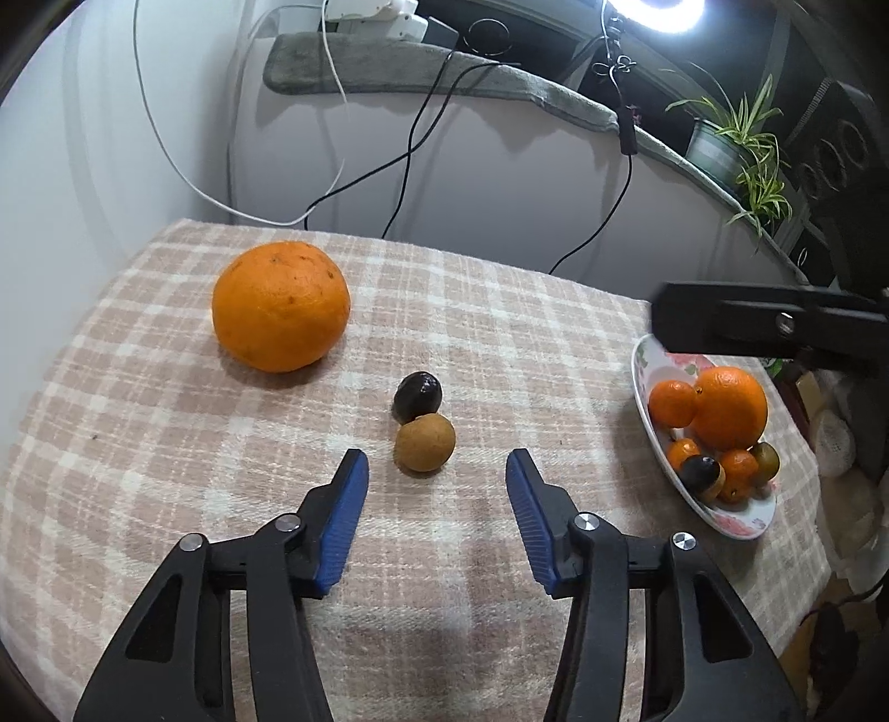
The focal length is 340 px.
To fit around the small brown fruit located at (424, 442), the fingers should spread 26 millimeters.
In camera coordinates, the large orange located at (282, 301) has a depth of 134 millimeters.
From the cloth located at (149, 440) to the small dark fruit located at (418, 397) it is 135 millimeters.
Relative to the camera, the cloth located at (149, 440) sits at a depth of 116 millimeters.
